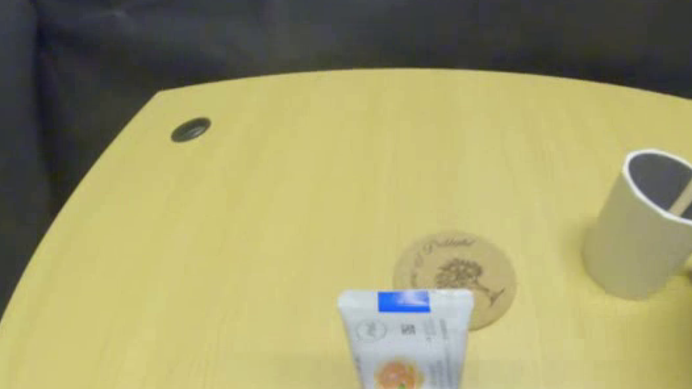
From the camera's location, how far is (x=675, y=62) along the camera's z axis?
1.826 ft

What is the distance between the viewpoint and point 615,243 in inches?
10.22

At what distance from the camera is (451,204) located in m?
0.38

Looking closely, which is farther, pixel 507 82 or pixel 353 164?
pixel 507 82

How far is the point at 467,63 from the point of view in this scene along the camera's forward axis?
0.67 meters

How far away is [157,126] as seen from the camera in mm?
574

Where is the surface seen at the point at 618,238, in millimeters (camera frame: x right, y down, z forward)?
(197, 29, 255)

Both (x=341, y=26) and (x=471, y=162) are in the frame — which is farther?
(x=341, y=26)

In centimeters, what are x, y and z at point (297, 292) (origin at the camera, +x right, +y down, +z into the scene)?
(-4.0, 8.7, 32.3)

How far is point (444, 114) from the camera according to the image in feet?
1.65

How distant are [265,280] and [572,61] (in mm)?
645

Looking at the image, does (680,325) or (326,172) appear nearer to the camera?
(680,325)

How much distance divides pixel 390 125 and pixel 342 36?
28.8 centimetres

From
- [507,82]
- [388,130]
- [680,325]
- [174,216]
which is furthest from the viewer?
[507,82]

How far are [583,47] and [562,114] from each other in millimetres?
240

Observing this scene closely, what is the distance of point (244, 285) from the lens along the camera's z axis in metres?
0.33

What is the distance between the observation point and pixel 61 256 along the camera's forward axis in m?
0.40

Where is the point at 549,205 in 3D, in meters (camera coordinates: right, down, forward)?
(0.193, 0.007, 0.365)

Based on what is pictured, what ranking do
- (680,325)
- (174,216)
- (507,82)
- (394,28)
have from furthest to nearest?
(394,28)
(507,82)
(174,216)
(680,325)

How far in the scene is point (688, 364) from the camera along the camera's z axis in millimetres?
214

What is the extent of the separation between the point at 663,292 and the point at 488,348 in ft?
0.57

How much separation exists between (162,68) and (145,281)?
54.7 cm
